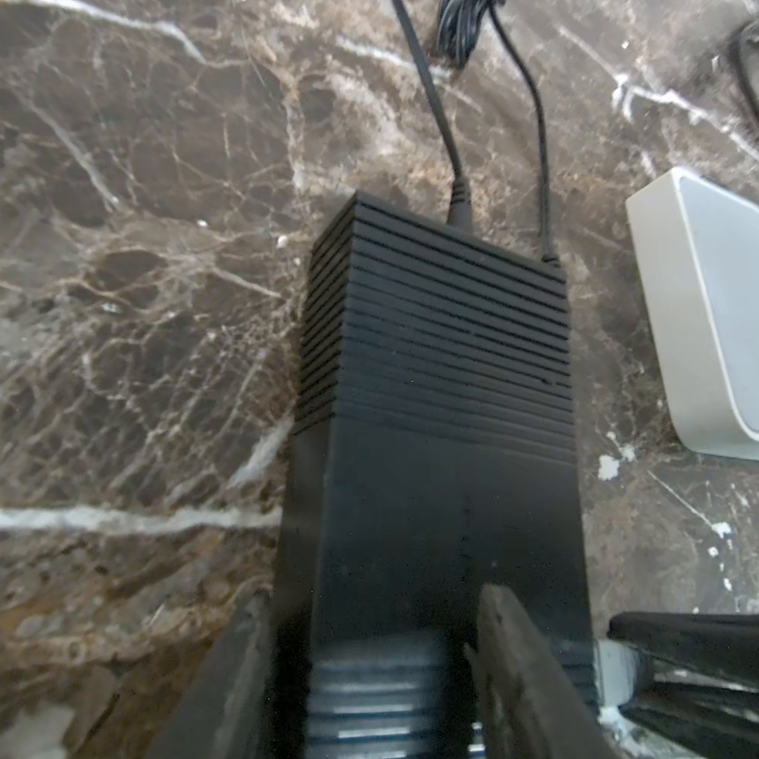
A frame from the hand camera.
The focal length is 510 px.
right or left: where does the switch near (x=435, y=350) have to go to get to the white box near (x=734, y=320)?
Right.

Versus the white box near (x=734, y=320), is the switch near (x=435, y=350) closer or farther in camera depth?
Closer.

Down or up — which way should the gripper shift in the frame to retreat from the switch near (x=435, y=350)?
Down.

